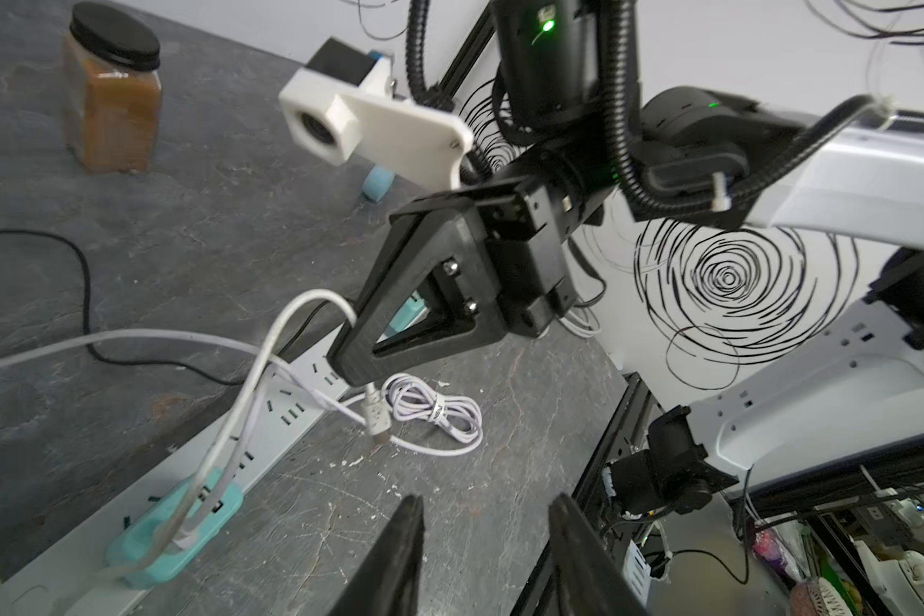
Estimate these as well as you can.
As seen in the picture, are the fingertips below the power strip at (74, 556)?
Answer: No.
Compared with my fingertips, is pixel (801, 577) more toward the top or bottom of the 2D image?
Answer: Bottom.
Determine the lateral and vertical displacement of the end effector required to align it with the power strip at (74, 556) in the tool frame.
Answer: 186 mm to the left; 83 mm down.
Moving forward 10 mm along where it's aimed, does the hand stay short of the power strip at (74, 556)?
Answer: Yes.
